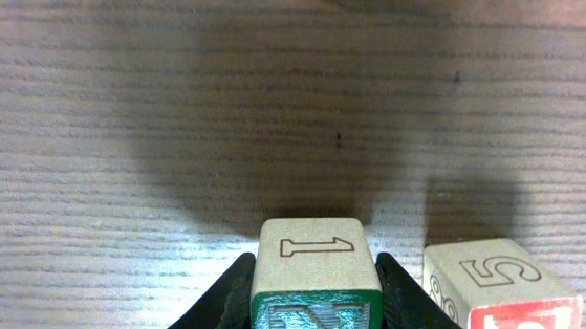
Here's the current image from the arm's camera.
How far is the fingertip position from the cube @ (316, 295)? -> 0.020m
